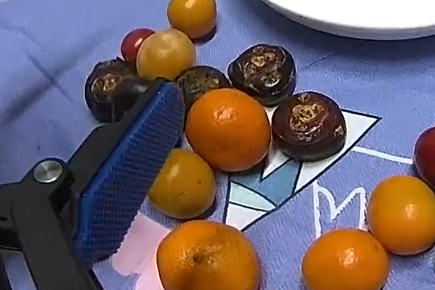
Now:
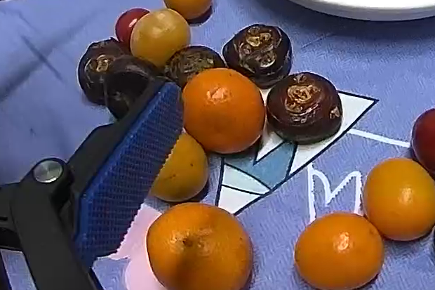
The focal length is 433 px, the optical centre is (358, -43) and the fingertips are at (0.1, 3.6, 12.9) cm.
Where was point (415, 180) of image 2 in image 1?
[418, 195]
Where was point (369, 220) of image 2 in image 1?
[373, 235]
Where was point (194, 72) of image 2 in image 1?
[201, 92]
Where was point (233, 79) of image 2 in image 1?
[239, 99]
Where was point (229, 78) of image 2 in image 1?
[235, 98]
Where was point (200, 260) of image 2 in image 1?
[210, 275]
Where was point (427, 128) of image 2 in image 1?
[429, 145]
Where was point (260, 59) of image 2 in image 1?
[265, 78]
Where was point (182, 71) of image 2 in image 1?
[189, 91]
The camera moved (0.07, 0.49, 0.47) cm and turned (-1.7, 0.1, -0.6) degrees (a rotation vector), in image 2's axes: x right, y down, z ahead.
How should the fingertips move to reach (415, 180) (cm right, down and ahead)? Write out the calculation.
In image 1: (418, 195)
Lens distortion: too large to triangulate
Depth by eye ≈ 16.6 cm
Right of the camera ≈ 2.4 cm
Down from the camera ≈ 9.5 cm
Offset = (right, down, depth) - fingertips = (2.4, 9.5, 16.6) - (0.1, 3.6, 12.9) = (2.3, 5.9, 3.7) cm
Between the fingers? no
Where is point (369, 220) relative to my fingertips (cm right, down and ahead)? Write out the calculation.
In image 1: (373, 235)
Lens distortion: too large to triangulate
Depth by eye ≈ 16.3 cm
Right of the camera ≈ 0.5 cm
Down from the camera ≈ 11.4 cm
Offset = (right, down, depth) - fingertips = (0.5, 11.4, 16.3) - (0.1, 3.6, 12.9) = (0.4, 7.8, 3.4) cm
Between the fingers? no
